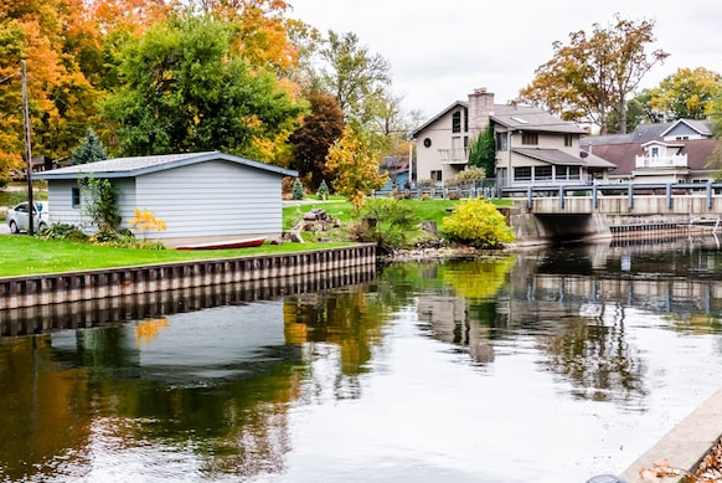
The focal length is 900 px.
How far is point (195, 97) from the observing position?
43809 millimetres

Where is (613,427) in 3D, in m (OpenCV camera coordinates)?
(3.44, 2.59, 13.26)

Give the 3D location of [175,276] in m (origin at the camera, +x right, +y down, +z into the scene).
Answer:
(-6.13, 1.14, 29.15)

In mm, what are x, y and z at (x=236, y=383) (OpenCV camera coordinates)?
(-2272, 2561, 16154)

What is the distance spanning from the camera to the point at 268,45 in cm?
5318

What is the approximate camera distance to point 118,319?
2382 cm

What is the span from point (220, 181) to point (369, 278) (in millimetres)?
7050

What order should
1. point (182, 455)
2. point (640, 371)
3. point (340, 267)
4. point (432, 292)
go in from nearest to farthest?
point (182, 455) → point (640, 371) → point (432, 292) → point (340, 267)

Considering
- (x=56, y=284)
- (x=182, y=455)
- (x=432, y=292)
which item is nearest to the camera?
(x=182, y=455)

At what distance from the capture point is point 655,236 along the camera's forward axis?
6622 cm

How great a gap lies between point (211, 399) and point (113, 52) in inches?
1413

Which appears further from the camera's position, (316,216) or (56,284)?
(316,216)

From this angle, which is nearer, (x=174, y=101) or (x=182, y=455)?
(x=182, y=455)

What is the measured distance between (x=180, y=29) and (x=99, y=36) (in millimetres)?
15134

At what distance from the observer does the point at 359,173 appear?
43482mm

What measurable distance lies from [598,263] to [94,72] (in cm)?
3294

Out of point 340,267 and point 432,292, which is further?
point 340,267

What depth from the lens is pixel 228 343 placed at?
20.4 metres

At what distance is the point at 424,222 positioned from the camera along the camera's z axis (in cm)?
5092

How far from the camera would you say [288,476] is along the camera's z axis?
1082 centimetres

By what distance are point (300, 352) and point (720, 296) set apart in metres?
16.9

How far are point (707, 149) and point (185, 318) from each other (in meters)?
66.0

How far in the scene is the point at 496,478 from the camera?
10858mm
